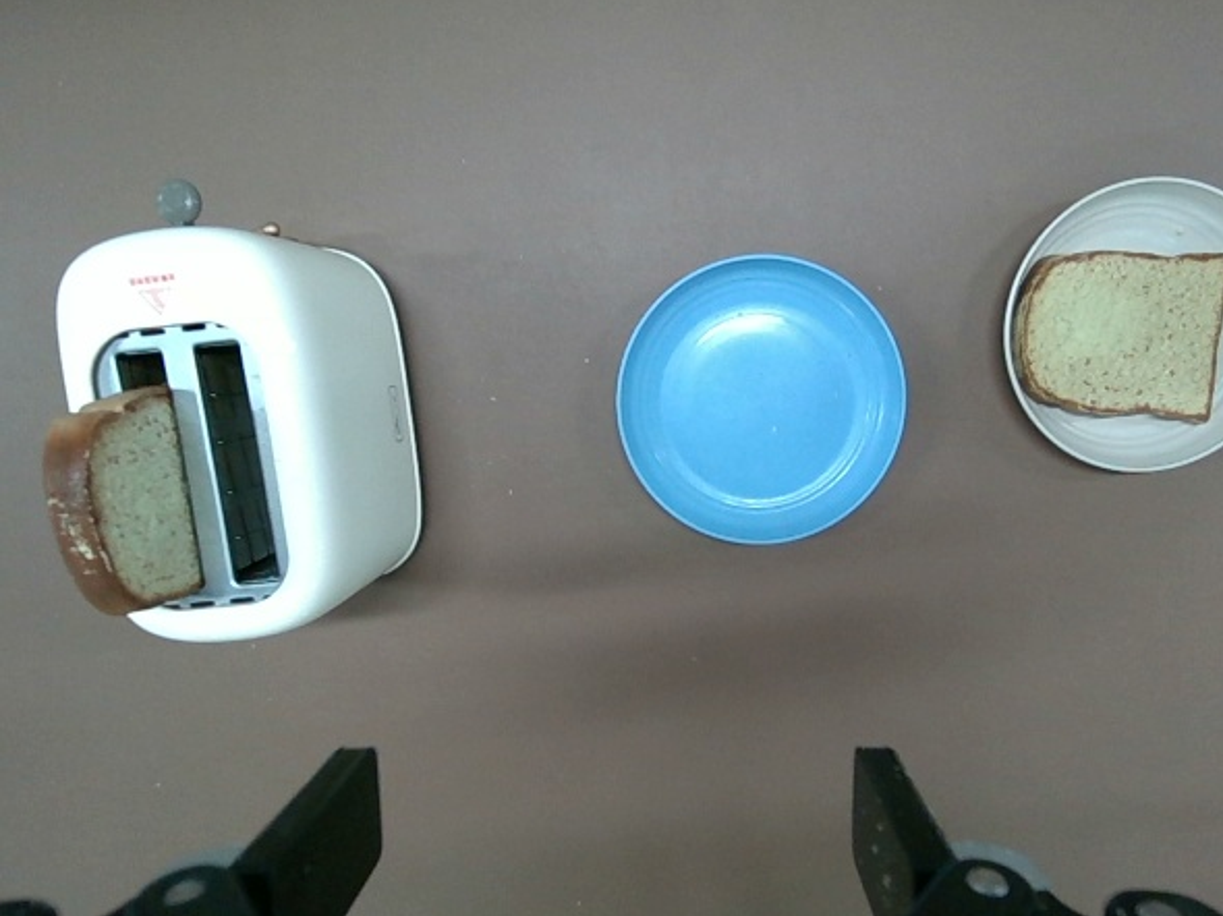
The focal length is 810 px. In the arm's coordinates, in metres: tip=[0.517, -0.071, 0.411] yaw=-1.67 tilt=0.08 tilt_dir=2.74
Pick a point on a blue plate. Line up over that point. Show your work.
Blue plate: at (761, 388)
Going straight down, the gripper lands at: (669, 453)
Offset right in the picture ≈ 0.066 m
Offset up in the picture ≈ 0.045 m
Picture right, in the arm's axes = (cos(yaw), sin(yaw)) = (cos(-1.67), sin(-1.67)) = (-0.099, -0.995)
Picture up, in the arm's axes = (-sin(yaw), cos(yaw)) = (0.995, -0.099)
Move = offset right × picture right + offset up × picture up = 0.066 × (-0.099, -0.995) + 0.045 × (0.995, -0.099) = (0.038, -0.070) m
New position = tip + move = (0.517, -0.071) + (0.038, -0.070) = (0.555, -0.141) m
Distance to move = √(0.038² + (-0.070)²) = 0.080 m
Already lined up (within 0.02 m)? 0.080 ≥ 0.02, so no
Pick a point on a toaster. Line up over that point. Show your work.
Toaster: at (270, 332)
Going straight down, the gripper lands at: (669, 453)
Offset right in the picture ≈ -0.201 m
Offset up in the picture ≈ 0.090 m
Picture right, in the arm's axes = (cos(yaw), sin(yaw)) = (cos(-1.67), sin(-1.67)) = (-0.099, -0.995)
Picture up, in the arm's axes = (-sin(yaw), cos(yaw)) = (0.995, -0.099)
Move = offset right × picture right + offset up × picture up = -0.201 × (-0.099, -0.995) + 0.090 × (0.995, -0.099) = (0.109, 0.191) m
New position = tip + move = (0.517, -0.071) + (0.109, 0.191) = (0.626, 0.120) m
Distance to move = √(0.109² + 0.191²) = 0.220 m
Already lined up (within 0.02 m)? 0.220 ≥ 0.02, so no
